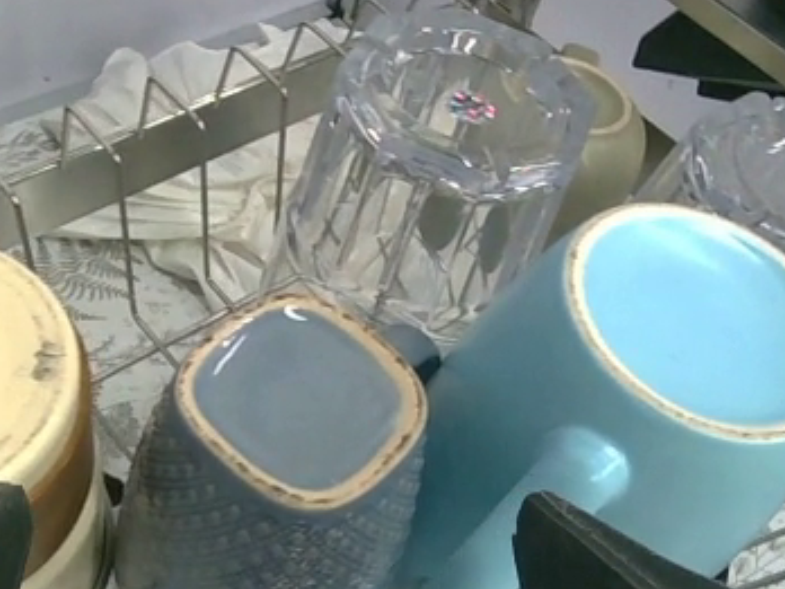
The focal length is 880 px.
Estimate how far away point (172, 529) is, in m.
0.168
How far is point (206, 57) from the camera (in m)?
0.834
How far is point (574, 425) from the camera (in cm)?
16.1
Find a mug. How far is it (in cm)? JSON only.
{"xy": [269, 495], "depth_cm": 14.9}
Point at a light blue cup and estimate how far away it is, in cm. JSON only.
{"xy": [655, 377], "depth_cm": 15.5}
